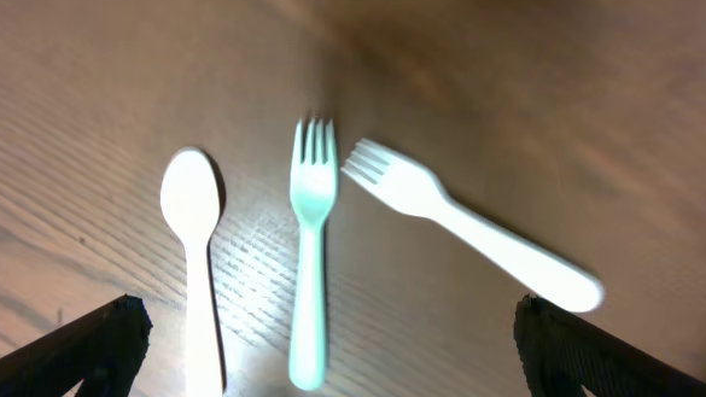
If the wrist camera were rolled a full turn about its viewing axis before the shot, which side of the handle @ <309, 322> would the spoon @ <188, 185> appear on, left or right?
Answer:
Left.
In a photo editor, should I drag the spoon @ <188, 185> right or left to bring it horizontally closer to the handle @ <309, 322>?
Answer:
Right.
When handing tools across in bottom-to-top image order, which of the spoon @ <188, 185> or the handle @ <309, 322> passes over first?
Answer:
The handle.
